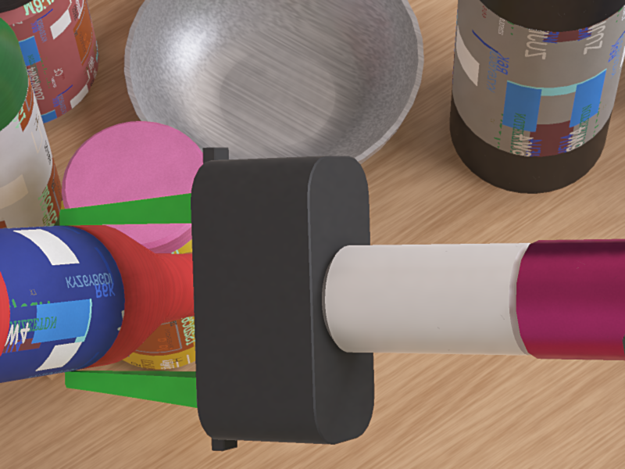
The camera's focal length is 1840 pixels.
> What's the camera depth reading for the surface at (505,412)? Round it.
~95 cm
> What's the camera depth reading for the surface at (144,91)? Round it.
~101 cm
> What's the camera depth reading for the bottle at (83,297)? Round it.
~72 cm
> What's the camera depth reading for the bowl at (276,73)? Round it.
~105 cm
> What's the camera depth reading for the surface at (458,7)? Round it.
~92 cm
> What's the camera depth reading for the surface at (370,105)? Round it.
~103 cm
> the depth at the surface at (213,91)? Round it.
~104 cm
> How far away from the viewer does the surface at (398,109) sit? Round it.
~100 cm
